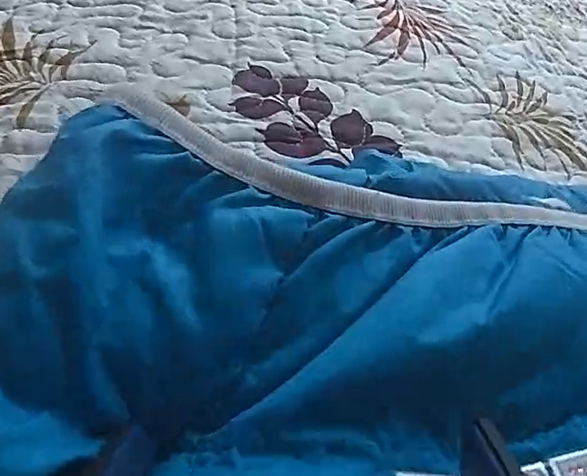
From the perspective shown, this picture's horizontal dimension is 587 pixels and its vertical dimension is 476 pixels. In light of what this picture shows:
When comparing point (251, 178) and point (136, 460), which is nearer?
point (136, 460)

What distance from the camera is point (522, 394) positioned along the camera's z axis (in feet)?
0.406

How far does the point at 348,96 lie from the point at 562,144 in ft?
0.418

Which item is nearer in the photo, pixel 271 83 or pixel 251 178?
pixel 251 178

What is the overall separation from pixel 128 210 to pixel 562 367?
0.377 ft

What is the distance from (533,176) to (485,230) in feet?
0.421

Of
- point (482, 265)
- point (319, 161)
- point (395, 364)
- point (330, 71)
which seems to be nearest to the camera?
point (395, 364)

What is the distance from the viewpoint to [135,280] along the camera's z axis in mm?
119

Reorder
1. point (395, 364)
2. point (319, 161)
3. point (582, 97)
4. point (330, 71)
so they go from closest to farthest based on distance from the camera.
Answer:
point (395, 364) < point (319, 161) < point (330, 71) < point (582, 97)

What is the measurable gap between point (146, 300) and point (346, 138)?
150 mm

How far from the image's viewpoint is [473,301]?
13.3 centimetres

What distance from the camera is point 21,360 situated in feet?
0.340

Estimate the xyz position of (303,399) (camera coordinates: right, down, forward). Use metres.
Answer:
(0.002, 0.034, 0.114)

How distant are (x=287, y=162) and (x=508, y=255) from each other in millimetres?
105

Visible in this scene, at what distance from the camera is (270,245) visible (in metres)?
0.135

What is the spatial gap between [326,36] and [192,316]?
228mm

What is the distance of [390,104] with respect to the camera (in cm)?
27.1

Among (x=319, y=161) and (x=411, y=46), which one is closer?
(x=319, y=161)

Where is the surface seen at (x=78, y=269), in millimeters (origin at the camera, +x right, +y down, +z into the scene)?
(-46, 6, 114)

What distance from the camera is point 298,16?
0.312 m

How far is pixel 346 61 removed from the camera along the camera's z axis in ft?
0.945

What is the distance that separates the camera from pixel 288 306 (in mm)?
129

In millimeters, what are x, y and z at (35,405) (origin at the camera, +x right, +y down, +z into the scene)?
(-53, 33, 102)
